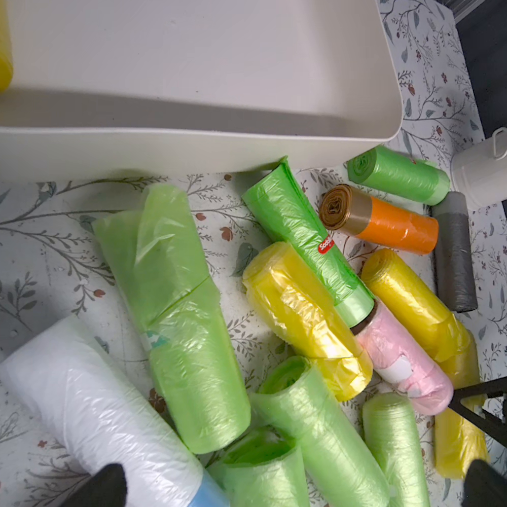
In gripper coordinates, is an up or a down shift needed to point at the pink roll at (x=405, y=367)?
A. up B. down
B

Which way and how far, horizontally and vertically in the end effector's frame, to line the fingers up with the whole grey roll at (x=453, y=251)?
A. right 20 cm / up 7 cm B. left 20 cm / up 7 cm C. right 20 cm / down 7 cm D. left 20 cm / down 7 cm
C

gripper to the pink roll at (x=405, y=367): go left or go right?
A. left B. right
B

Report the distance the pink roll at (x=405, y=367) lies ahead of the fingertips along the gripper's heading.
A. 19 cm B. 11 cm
A

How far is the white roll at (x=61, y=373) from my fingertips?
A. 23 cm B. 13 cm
B

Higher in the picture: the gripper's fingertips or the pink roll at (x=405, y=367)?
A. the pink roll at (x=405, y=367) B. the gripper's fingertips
A

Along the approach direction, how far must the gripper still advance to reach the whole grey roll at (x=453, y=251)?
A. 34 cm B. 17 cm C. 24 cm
A

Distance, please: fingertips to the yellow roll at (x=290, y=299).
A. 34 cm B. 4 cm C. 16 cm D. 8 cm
C

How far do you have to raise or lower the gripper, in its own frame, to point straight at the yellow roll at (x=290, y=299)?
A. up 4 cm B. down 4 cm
B

